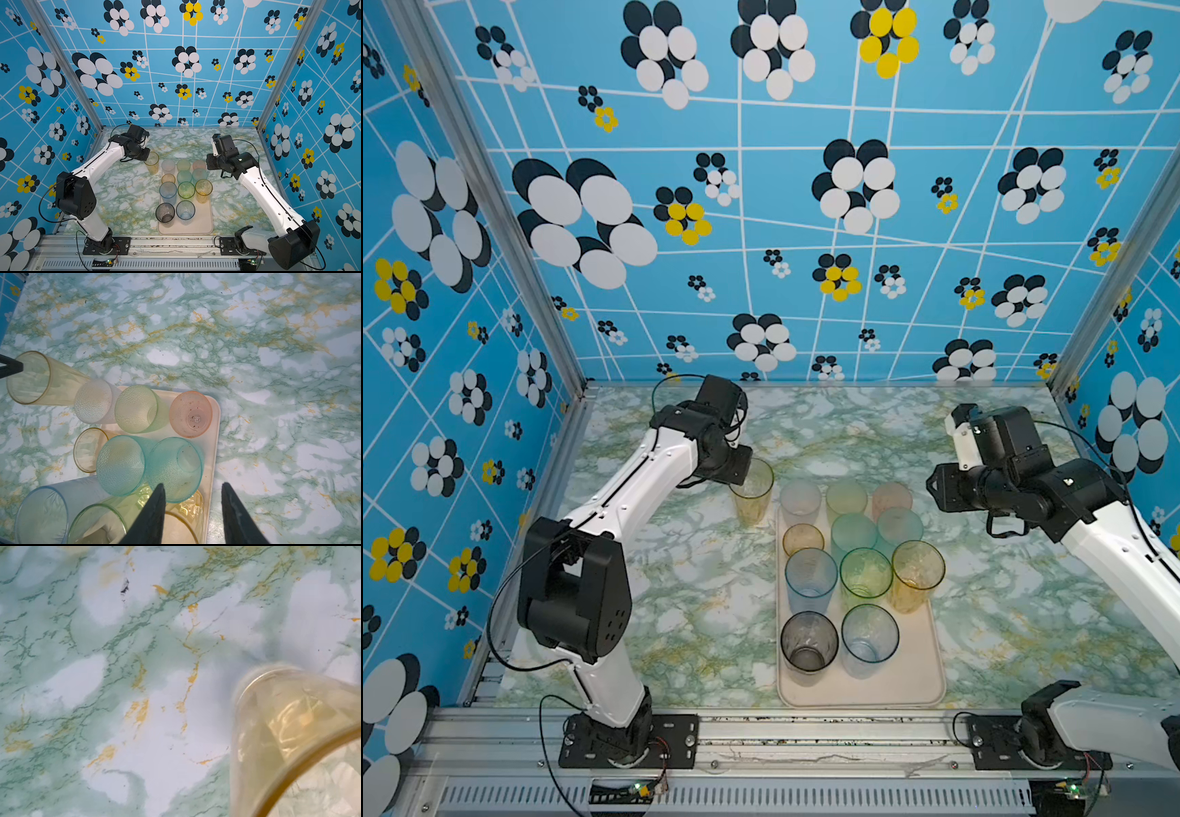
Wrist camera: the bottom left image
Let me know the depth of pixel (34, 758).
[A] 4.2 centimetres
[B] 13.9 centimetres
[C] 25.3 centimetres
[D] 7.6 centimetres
[C] 25.3 centimetres
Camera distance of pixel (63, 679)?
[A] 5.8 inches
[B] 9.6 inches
[B] 9.6 inches
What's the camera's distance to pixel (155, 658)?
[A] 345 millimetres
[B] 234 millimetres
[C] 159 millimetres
[B] 234 millimetres
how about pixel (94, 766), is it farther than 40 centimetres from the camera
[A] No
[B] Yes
[A] No
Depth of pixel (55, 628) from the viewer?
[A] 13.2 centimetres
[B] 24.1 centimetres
[B] 24.1 centimetres
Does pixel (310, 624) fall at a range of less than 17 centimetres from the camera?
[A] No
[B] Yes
[A] No
